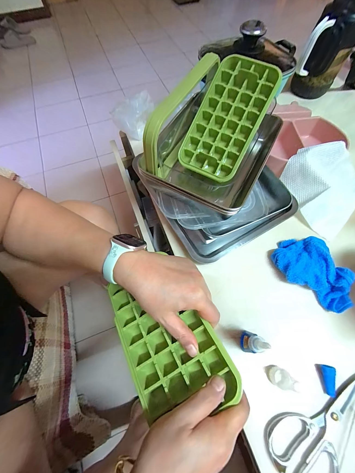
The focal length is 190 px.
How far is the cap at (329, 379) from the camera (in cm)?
30.0
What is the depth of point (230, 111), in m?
0.345
